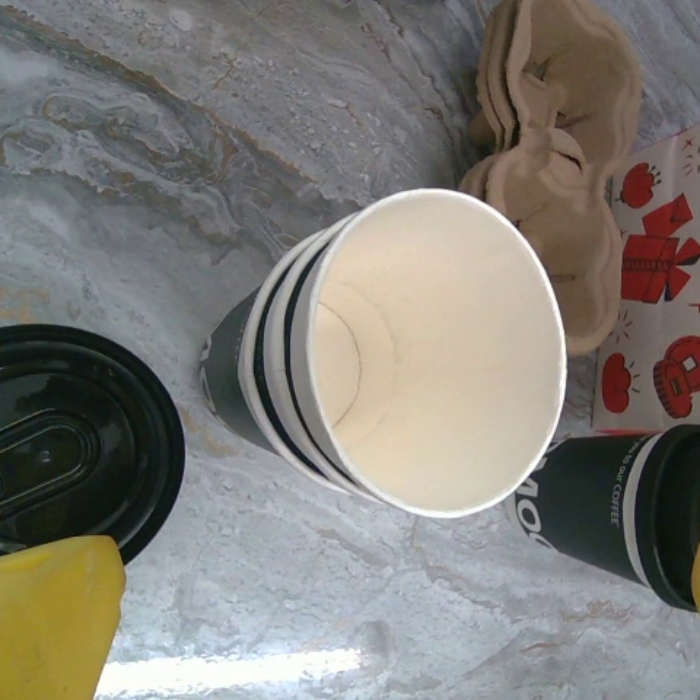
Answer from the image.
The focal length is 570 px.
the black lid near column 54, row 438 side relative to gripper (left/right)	left
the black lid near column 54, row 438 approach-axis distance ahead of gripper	0.10 m
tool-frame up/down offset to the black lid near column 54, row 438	down by 0.04 m
